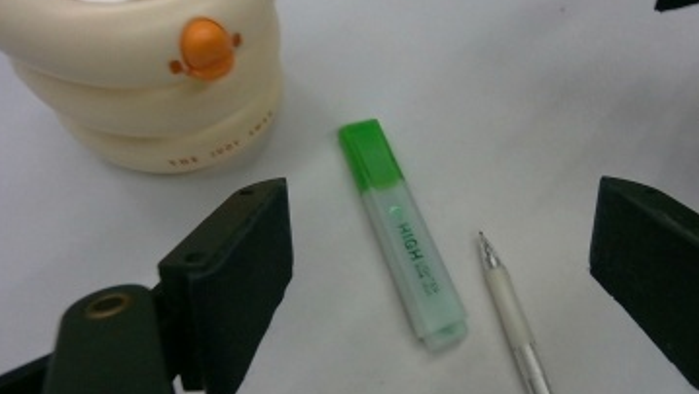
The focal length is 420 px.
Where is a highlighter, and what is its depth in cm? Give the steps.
Pixel: (433, 305)
Opposite edges: (360, 122), (449, 345)
Apparent span = √((449 − 360)² + (345 − 122)²) = 240 px
Actual span ≈ 12.0 cm
Depth = focal length × actual span / apparent span = 420 × 12.0 / 240 = 21.0 cm
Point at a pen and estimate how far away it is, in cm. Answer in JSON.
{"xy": [511, 313], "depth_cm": 20.5}
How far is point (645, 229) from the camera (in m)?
0.08
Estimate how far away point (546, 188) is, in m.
0.26
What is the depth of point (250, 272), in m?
0.08
